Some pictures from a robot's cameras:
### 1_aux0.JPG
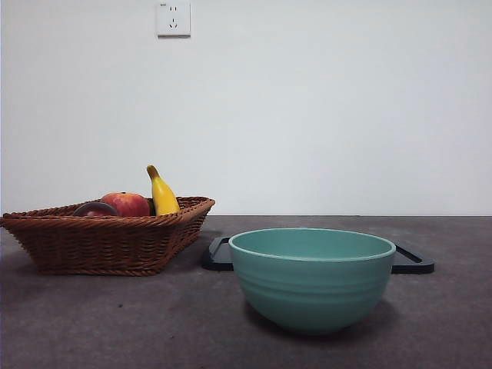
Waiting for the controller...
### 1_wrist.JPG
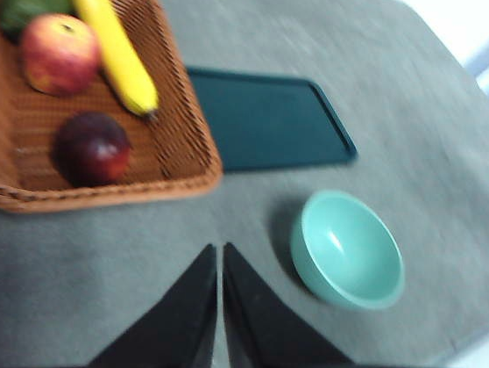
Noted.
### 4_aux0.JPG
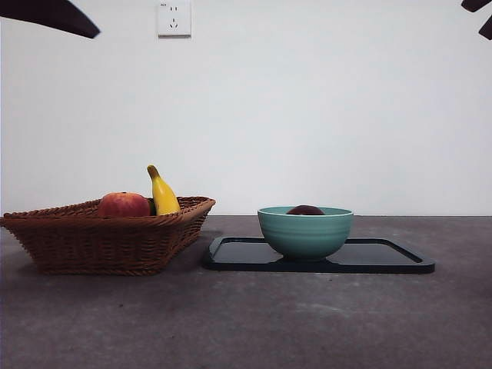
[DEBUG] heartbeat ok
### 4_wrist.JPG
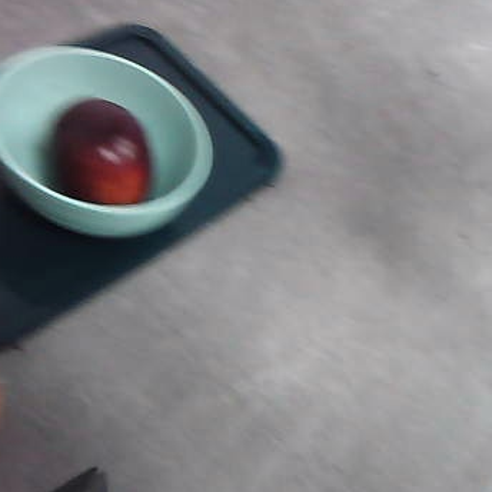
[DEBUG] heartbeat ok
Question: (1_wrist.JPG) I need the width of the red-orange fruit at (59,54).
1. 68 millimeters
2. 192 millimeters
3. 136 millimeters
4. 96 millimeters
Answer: 1.

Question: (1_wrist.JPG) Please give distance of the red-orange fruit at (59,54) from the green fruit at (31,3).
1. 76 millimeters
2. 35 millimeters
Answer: 1.

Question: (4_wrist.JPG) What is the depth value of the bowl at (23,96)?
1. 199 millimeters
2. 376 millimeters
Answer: 2.

